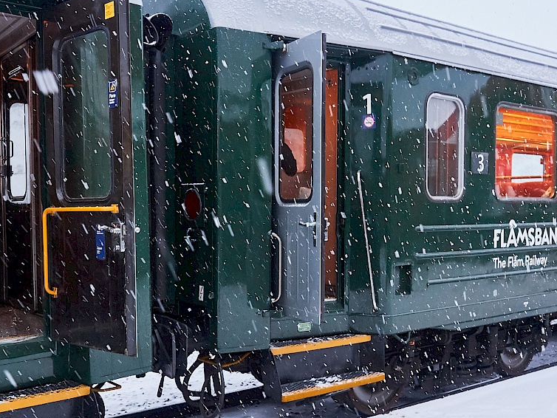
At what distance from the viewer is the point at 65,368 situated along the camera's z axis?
4.32 metres

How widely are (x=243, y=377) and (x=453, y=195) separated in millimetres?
2946

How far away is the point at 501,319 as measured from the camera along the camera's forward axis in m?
6.39

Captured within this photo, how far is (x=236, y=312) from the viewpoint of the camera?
4.89 meters

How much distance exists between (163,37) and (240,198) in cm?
132

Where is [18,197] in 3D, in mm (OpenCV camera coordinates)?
(-2214, -96, 5696)

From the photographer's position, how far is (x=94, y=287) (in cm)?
402

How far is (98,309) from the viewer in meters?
3.99

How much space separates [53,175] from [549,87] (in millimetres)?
5195

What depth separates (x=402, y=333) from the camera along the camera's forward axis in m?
5.88

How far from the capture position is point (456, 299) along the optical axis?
6.03m

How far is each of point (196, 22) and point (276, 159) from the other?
1.19 m

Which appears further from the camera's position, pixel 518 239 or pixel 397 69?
pixel 518 239

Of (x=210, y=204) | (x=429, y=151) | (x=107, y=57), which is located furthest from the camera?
(x=429, y=151)

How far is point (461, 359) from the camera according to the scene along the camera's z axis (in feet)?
21.8

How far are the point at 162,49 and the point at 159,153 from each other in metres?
0.80

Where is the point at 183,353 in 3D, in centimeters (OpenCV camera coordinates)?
(-73, 111, 507)

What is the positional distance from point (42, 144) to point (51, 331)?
1.22m

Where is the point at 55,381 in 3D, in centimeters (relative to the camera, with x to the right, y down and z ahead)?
(-143, 111, 428)

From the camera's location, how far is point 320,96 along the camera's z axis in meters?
4.70

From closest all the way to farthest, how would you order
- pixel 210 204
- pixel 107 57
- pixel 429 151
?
1. pixel 107 57
2. pixel 210 204
3. pixel 429 151

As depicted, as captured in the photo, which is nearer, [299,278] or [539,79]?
[299,278]
